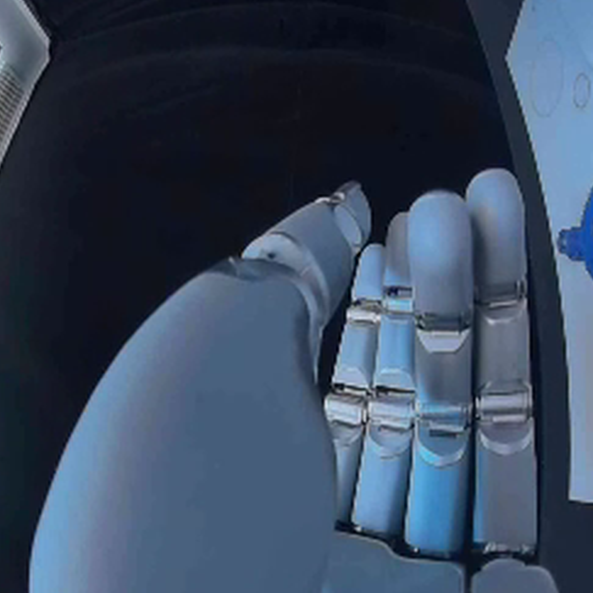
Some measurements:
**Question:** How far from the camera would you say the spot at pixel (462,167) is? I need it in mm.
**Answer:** roughly 623 millimetres

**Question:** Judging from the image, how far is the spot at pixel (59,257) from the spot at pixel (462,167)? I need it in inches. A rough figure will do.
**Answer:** roughly 39 inches

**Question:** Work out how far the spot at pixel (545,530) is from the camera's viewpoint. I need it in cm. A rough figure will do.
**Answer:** roughly 22 centimetres

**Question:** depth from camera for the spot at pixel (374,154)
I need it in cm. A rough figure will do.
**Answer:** roughly 65 centimetres

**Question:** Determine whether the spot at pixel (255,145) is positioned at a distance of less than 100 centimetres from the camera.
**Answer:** yes

